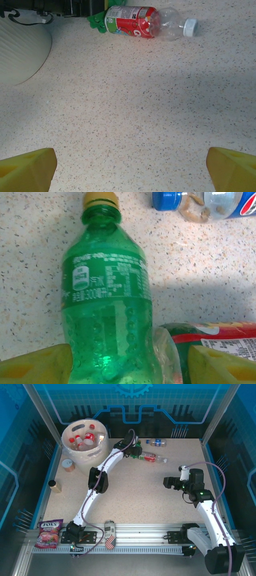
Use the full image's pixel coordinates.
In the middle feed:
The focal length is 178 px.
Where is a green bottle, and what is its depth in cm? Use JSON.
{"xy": [106, 317], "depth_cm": 9.9}
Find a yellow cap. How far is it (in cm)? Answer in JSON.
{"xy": [100, 198], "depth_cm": 13.9}
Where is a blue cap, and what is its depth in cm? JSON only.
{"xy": [167, 194], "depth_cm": 16.0}
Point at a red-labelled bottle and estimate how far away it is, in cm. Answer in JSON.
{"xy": [229, 340], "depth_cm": 9.8}
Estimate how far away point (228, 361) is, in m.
0.071
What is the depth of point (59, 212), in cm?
17.3
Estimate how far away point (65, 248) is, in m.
0.163
